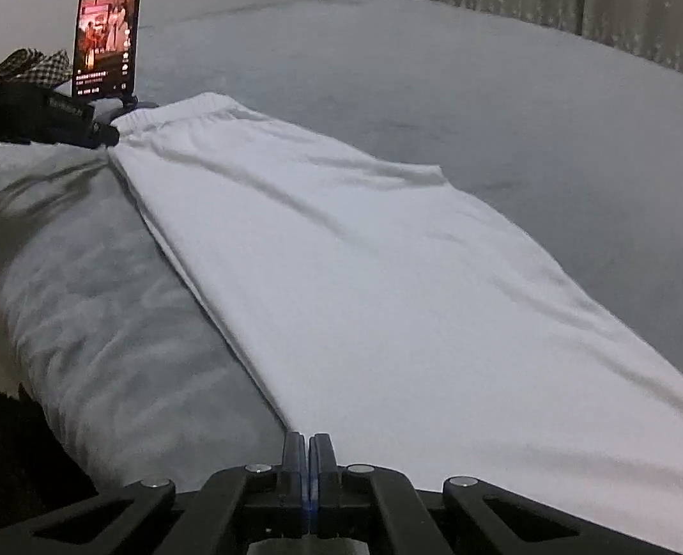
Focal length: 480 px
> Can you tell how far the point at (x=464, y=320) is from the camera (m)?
0.207 m
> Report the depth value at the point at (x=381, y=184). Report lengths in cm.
30.8 cm
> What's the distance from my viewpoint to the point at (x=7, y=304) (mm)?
232 mm
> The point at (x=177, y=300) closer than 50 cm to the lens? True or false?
true
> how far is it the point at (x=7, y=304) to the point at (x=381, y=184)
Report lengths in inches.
9.7 in
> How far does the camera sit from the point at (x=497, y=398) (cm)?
17.2 cm
